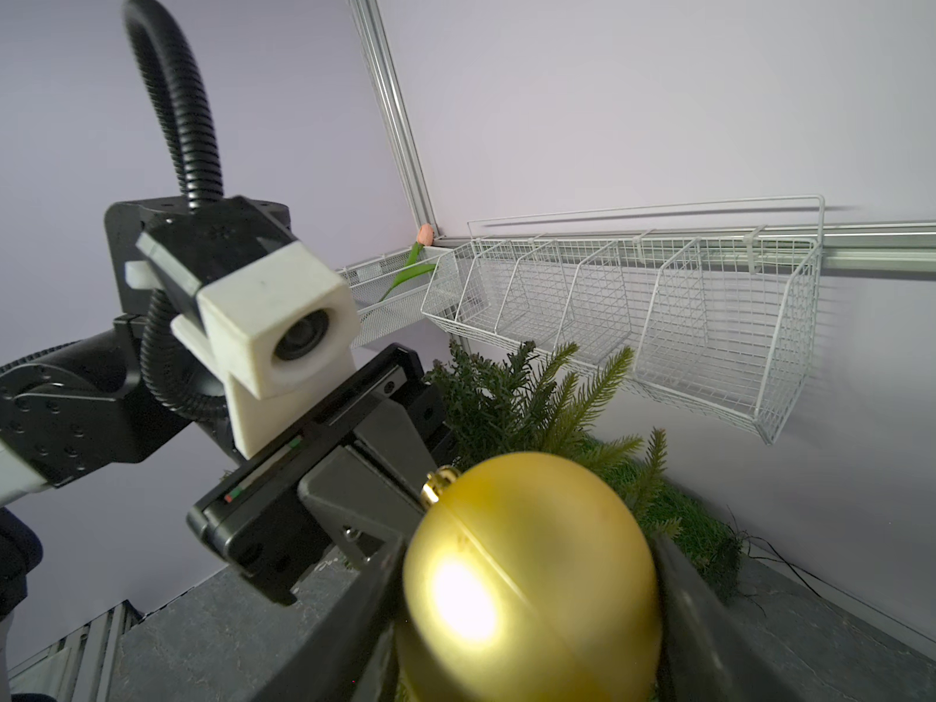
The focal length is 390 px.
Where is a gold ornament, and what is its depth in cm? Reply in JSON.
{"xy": [528, 571], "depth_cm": 6.8}
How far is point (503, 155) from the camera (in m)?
0.621
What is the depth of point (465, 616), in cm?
6.7
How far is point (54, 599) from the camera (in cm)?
61.1
